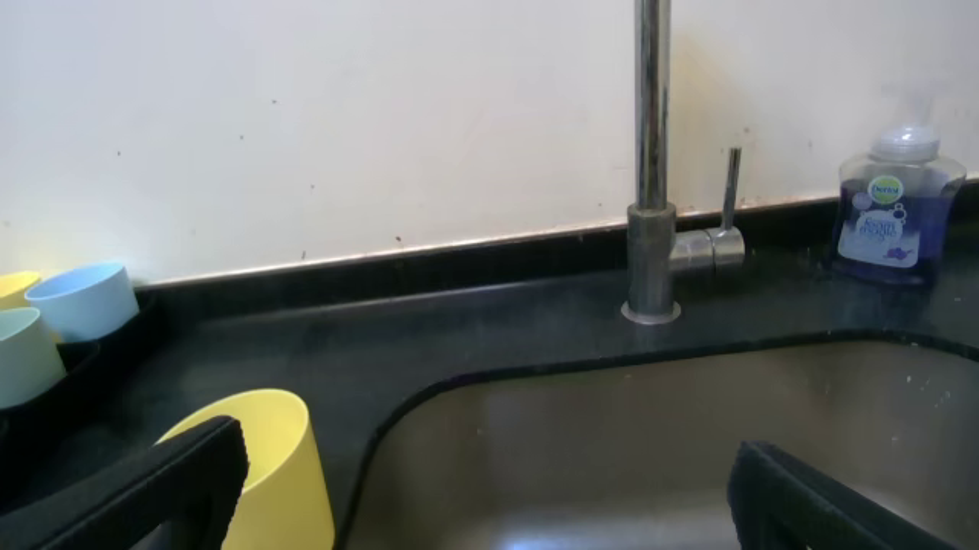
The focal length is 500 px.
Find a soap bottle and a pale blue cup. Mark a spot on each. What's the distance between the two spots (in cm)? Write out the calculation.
Soap bottle: pixel (898, 181), depth ≈ 39.8 cm
Pale blue cup: pixel (83, 298), depth ≈ 45.1 cm
Gap in the image plane ≈ 70.2 cm
Depth gap = 45.1 − 39.8 = 5.3 cm
Total distance = √(gap in the image plane² + depth gap²) = √(70.2² + 5.3²) = 70.4 cm
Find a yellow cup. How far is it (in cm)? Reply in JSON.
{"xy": [283, 517], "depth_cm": 22.4}
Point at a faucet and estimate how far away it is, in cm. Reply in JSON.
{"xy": [667, 252], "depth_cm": 39.4}
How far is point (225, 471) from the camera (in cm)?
9.0
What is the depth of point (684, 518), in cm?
43.7
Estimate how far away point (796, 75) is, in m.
0.45
